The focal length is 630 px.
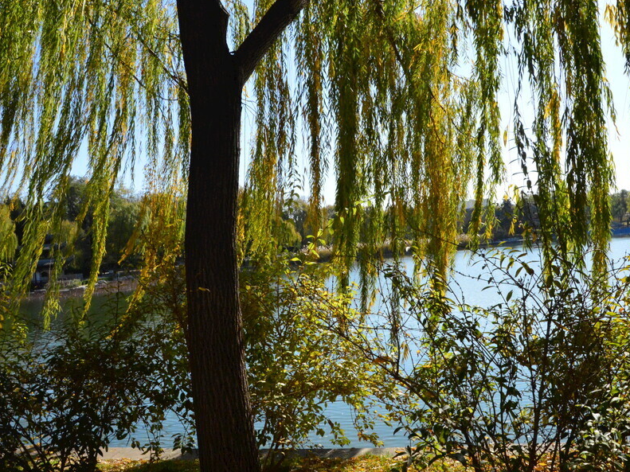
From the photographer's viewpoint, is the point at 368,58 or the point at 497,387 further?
the point at 368,58

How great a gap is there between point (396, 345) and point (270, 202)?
1.35 m

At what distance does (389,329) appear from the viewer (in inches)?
99.0

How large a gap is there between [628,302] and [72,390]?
96.9 inches

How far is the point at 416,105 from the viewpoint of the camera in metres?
3.30

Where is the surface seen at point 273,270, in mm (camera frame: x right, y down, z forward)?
(-222, 185, 3428)

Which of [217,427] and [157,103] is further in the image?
[157,103]

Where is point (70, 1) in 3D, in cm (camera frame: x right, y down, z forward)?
(-122, -117, 323)

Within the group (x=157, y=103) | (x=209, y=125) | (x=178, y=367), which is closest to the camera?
(x=209, y=125)

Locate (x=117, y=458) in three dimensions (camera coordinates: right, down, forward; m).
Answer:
(-1.31, 1.48, 4.26)

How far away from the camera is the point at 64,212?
11.4 ft

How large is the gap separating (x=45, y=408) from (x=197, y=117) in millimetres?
1560

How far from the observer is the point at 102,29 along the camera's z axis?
350cm

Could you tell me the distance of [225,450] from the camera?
2.57 meters

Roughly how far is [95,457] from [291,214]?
1.60 m

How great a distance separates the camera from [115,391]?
123 inches

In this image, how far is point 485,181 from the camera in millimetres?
3224

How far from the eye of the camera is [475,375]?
2.48 metres

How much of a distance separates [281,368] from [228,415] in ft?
2.51

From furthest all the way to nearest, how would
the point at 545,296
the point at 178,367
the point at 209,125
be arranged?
the point at 178,367
the point at 209,125
the point at 545,296

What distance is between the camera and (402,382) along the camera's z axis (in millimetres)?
2352

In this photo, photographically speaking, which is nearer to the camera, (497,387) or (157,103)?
(497,387)

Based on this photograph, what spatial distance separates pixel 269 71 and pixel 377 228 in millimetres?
1082
